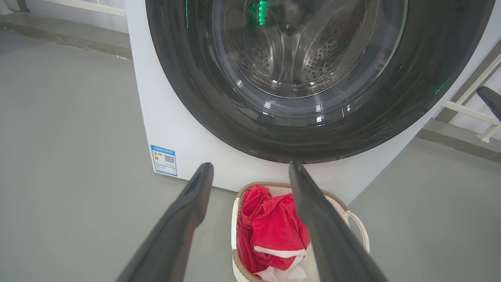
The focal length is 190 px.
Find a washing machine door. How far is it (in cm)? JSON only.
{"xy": [321, 133], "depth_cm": 40.4}
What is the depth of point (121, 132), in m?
0.76
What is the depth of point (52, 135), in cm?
67.2
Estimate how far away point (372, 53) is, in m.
0.33
